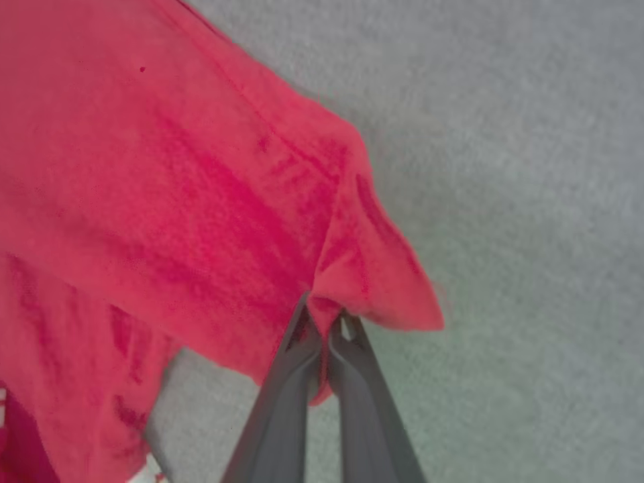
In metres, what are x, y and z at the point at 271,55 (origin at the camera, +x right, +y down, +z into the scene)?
(-0.022, -0.081, 0.144)

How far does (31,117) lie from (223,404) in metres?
0.158

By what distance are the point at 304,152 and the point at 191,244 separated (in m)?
0.058

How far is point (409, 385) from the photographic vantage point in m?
0.141

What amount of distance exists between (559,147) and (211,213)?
0.147 metres

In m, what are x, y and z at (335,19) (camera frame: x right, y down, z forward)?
(0.006, -0.097, 0.143)

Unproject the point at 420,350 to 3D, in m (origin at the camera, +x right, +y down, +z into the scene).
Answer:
(0.041, 0.046, 0.140)

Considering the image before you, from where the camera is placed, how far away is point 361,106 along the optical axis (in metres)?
0.141

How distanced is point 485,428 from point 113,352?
0.531 feet

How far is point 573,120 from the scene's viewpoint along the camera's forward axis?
0.456 ft

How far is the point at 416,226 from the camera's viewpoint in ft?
0.459

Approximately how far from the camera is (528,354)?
5.44 inches

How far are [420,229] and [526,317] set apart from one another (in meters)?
0.057

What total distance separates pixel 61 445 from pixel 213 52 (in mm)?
185

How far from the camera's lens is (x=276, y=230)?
12.4 centimetres

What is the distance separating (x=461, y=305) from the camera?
139 millimetres

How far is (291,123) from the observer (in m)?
0.129

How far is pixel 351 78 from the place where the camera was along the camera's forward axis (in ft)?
0.465
